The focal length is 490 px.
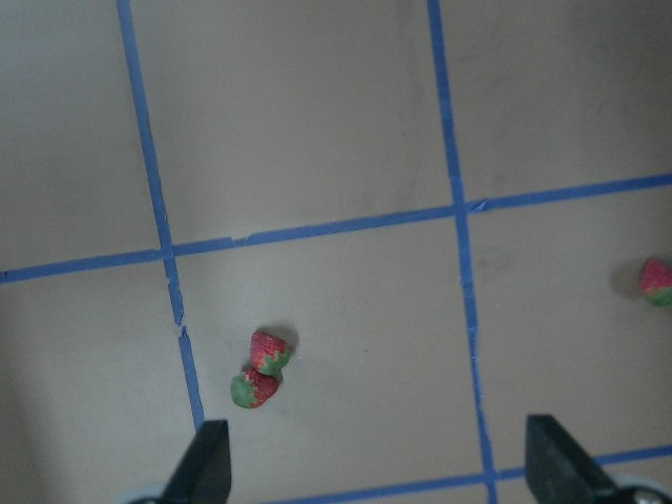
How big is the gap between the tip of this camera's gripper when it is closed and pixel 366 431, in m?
0.283

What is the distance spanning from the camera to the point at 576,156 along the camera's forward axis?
1.303ft

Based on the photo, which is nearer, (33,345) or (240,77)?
(240,77)

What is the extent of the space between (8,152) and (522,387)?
470 millimetres

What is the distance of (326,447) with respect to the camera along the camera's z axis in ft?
1.403

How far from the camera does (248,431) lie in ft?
1.394

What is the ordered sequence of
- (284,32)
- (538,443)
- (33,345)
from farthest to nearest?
(33,345)
(284,32)
(538,443)

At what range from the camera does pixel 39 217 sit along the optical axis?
39.8 cm

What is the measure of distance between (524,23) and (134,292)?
382mm

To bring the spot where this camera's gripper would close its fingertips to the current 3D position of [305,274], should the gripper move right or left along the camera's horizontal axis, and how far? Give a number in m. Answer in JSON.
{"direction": "left", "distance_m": 0.039}

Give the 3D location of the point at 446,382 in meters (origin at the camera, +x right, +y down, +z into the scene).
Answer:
(0.094, 0.111, 0.421)

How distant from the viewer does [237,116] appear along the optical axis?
390mm

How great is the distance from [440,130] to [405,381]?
8.37 inches

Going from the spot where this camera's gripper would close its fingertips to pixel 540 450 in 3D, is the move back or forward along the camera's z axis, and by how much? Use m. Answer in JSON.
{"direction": "back", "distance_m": 0.026}

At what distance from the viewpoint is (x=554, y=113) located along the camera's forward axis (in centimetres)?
39.2

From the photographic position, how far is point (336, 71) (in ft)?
1.268

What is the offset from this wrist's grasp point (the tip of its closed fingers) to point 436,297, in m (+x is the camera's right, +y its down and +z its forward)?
(0.071, -0.021, 0.251)

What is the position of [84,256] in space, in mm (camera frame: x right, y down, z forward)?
(-209, 2, 403)

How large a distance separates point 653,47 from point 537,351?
0.263m

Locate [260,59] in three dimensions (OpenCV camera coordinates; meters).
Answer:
(-0.060, -0.154, 0.385)

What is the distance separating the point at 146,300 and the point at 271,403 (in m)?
0.138

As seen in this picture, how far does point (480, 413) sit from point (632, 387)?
135 mm

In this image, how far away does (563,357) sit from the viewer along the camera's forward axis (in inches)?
16.51

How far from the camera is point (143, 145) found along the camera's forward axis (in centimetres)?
39.2

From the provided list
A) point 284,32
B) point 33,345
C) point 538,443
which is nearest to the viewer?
point 538,443

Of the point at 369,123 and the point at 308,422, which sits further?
the point at 308,422

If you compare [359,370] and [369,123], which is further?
[359,370]
